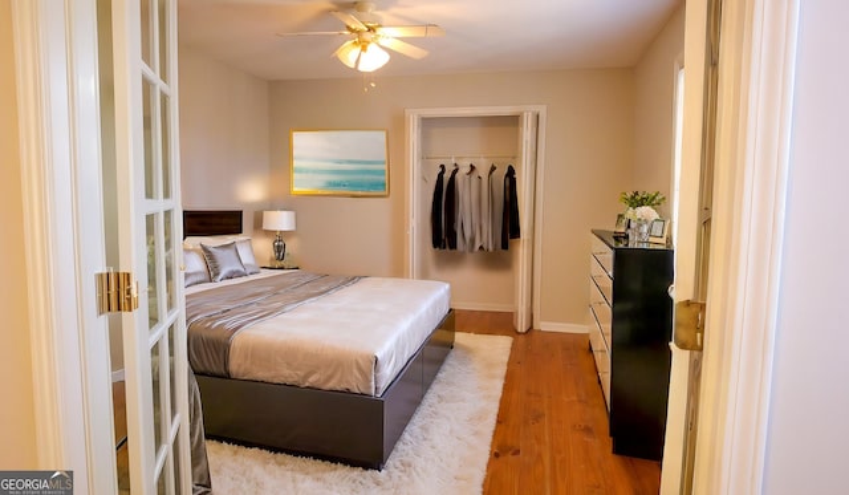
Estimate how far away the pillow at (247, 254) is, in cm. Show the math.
Endpoints: (241, 238), (253, 274)
True size ≈ 34.0 cm
Size in the image = √((253 - 241)² + (274 - 238)²) = 38 px
Focal length ≈ 470 px
Depth = focal length × true size / size in the image = 470 × 34.0 / 38 = 420.5 cm
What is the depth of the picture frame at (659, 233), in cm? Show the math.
Endpoints: (658, 218), (658, 244)
True size ≈ 15.3 cm
Size in the image = 244 - 218 = 26 px
Depth = focal length × true size / size in the image = 470 × 15.3 / 26 = 276.6 cm
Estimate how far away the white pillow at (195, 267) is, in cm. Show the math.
Endpoints: (191, 248), (191, 286)
True size ≈ 29.7 cm
Size in the image = 286 - 248 = 38 px
Depth = focal length × true size / size in the image = 470 × 29.7 / 38 = 367.3 cm
